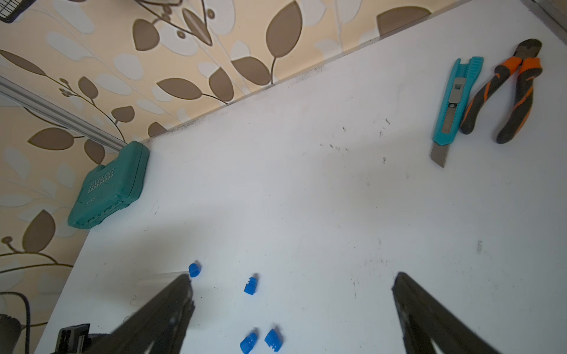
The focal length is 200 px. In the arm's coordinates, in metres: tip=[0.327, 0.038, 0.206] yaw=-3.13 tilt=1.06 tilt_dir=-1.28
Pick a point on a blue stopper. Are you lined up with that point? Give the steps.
Blue stopper: at (272, 339)
Where the gripper would land, going straight down: (357, 294)
Error right in the picture ≈ -0.113 m
Error up in the picture ≈ -0.048 m
Picture right, in the arm's axes = (cos(yaw), sin(yaw)) = (cos(-3.13), sin(-3.13)) = (-1.000, -0.012)
Picture up, in the arm's axes = (-sin(yaw), cos(yaw)) = (0.012, -1.000)
Move = error right × picture right + error up × picture up = -0.113 × (-1.000, -0.012) + (-0.048) × (0.012, -1.000) = (0.112, 0.049) m
Goal = tip + move = (0.327, 0.038) + (0.112, 0.049) = (0.439, 0.087) m
Length of the move = √(0.112² + 0.049²) = 0.122 m
Lined up (within 0.02 m)? 0.122 ≥ 0.02, so no
